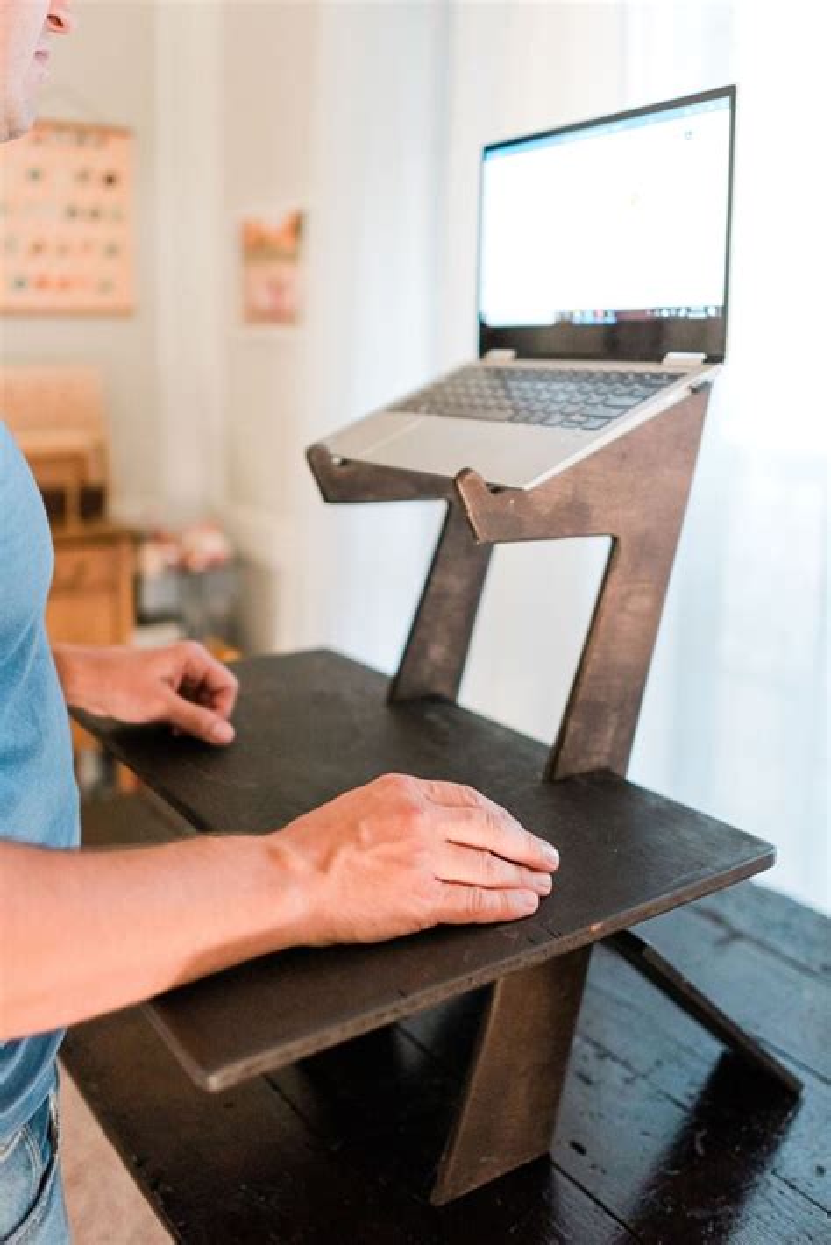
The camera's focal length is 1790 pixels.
- How far into the scene is the wooden support leg located at <514, 1075>, counting from the camera?
Options: 1.898 metres | 1.104 metres | 3.263 metres | 5.611 metres
- 1.104 metres
- Please report the distance between the lens and the laptop keyboard.
Options: 2.631 metres | 1.201 metres
- 1.201 metres
- Give me the range from the camera to the laptop.
Options: 2.594 metres | 1.799 metres | 1.247 metres | 0.865 metres
- 1.247 metres
- what depth is pixel <574, 353> at
Options: 1.255 metres | 0.704 metres | 2.237 metres
- 1.255 metres
